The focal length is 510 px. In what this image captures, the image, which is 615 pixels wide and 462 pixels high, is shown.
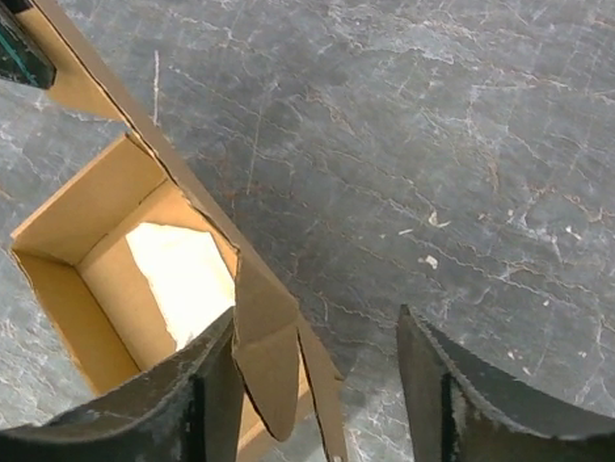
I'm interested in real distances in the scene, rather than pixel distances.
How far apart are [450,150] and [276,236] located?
0.381 feet

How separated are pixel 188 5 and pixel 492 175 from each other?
26.0 centimetres

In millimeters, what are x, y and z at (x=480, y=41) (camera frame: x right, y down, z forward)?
(109, -119, 321)

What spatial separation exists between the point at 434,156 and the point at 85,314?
0.750 feet

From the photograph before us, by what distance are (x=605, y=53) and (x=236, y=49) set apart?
23.7cm

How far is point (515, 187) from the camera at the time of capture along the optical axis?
0.28 metres

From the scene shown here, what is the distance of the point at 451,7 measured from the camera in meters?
0.34

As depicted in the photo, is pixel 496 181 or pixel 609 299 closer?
pixel 609 299

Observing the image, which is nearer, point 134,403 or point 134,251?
point 134,403

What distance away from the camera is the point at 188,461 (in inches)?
3.29

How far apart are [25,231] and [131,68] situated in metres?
0.15

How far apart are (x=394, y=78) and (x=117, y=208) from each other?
194 millimetres

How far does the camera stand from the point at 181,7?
0.40m

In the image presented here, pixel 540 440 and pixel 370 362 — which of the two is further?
pixel 370 362

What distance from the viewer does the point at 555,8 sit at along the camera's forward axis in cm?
31.5

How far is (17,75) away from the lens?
24.2 cm

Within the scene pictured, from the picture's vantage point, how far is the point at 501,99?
30.5cm

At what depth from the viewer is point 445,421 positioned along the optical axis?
90mm

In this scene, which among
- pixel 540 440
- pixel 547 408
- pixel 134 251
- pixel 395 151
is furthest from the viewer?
pixel 134 251

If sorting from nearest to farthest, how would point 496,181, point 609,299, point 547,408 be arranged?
point 547,408 → point 609,299 → point 496,181

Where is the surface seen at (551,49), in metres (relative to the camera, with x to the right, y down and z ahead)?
(0.148, -0.110, 0.307)

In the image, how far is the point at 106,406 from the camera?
0.08 meters

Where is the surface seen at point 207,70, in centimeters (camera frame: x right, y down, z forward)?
(-7.0, -11.3, 36.9)
